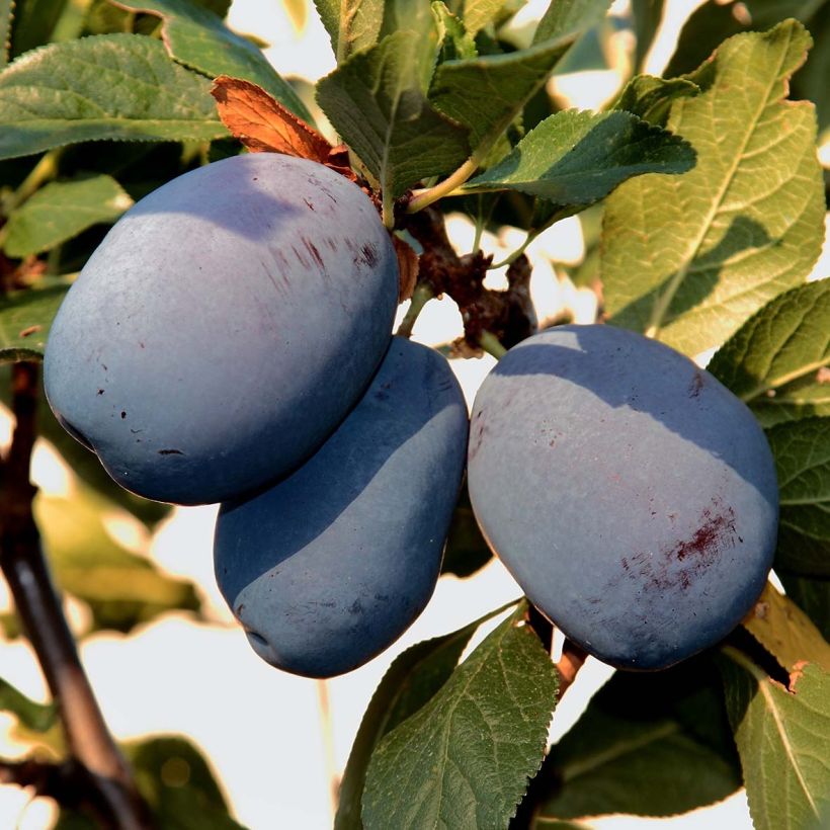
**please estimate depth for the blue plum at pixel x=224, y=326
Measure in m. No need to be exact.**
0.21 meters.

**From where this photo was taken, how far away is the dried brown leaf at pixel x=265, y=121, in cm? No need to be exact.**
24 centimeters.

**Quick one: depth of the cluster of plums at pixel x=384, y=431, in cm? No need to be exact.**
24 centimeters.

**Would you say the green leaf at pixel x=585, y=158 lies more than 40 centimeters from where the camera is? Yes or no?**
No.

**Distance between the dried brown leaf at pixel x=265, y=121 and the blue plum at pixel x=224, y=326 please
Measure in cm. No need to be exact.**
4 centimeters.

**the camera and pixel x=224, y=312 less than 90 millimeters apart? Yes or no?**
No.

